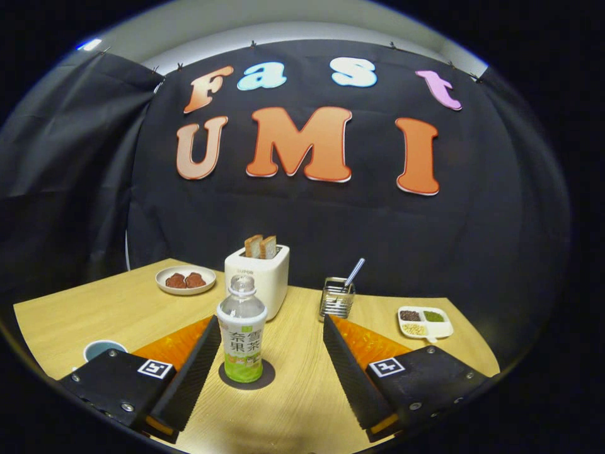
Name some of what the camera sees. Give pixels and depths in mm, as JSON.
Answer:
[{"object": "coaster", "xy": [267, 376], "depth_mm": 218}, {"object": "juice bottle", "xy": [242, 340], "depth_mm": 179}]

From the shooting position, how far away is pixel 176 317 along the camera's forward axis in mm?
350

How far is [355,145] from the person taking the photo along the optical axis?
1.794ft

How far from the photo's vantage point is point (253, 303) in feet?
0.62

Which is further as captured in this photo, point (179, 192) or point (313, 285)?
point (179, 192)

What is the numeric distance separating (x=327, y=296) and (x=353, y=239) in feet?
0.73

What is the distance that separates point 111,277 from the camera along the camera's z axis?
0.44 meters

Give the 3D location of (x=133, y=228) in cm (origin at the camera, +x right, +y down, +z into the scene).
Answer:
(-87.7, -0.1, 82.3)

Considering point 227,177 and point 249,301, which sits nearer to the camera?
point 249,301

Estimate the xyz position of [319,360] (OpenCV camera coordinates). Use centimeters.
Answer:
(3.6, 24.0, 26.1)

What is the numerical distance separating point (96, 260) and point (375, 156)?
129.3 centimetres

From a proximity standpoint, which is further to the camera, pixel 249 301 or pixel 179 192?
pixel 179 192

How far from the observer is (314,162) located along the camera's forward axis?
574mm

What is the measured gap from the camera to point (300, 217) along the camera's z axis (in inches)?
23.88

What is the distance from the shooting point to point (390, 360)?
0.225ft

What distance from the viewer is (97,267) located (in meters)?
0.62

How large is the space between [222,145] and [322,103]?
1.286 ft

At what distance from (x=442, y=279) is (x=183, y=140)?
1.15 m
